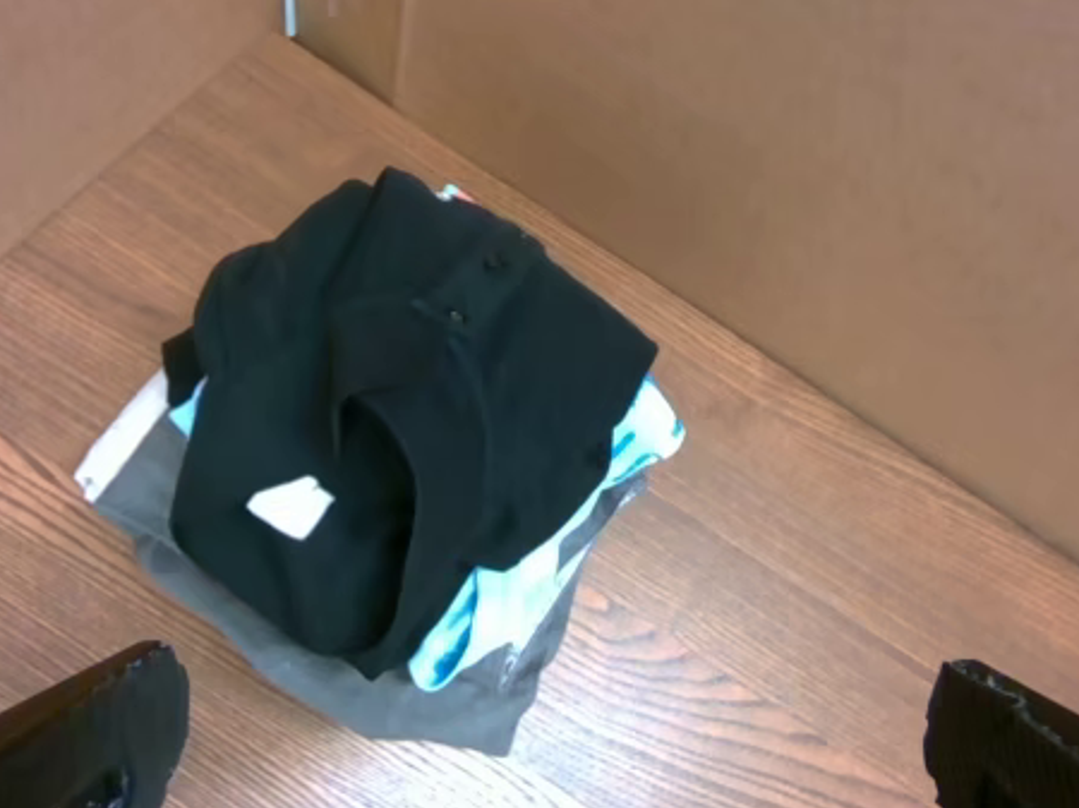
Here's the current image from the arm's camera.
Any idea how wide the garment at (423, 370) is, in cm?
I'd estimate 21 centimeters.
